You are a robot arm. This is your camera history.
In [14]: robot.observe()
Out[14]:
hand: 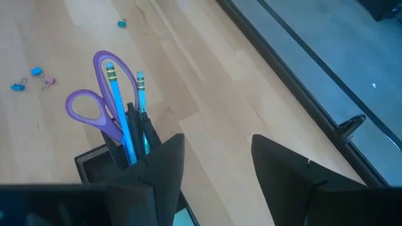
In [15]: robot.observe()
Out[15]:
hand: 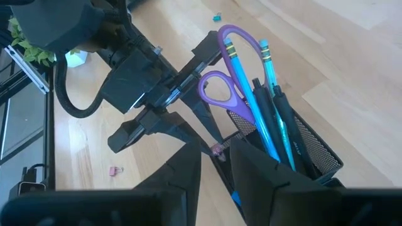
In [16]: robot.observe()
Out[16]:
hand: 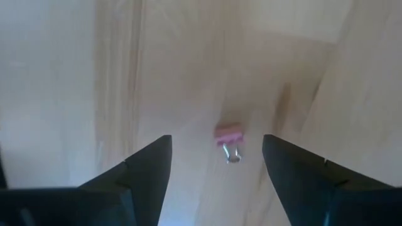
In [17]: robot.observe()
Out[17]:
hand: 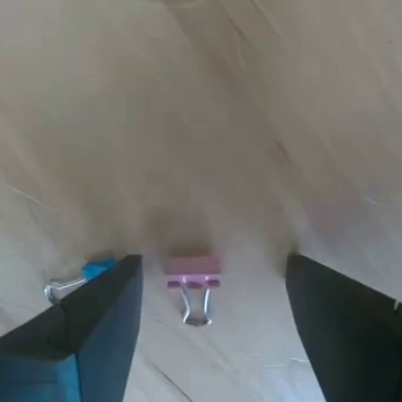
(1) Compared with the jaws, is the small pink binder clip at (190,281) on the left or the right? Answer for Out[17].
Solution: left
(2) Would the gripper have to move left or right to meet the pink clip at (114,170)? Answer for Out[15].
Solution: left
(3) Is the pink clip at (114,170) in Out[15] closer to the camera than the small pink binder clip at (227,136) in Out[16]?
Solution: no
